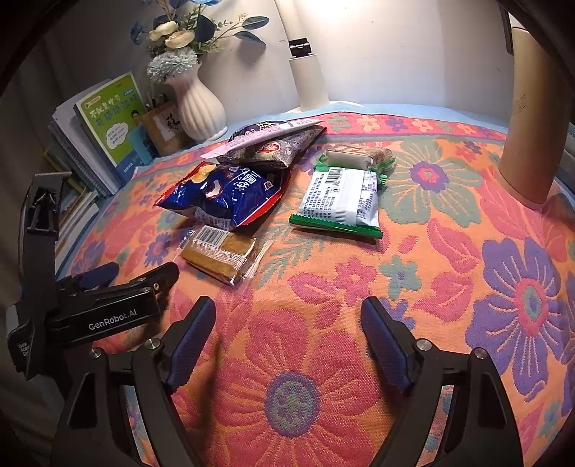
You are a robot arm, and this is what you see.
Measured from the camera, is point 196,290 farther than point 430,306?
A) Yes B) No
A
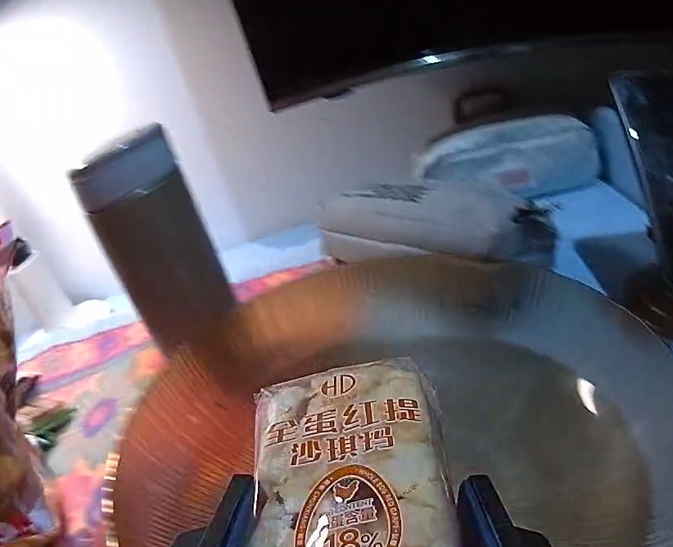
Measured from the camera, is point 115,497 farther than point 420,314?
A) Yes B) No
B
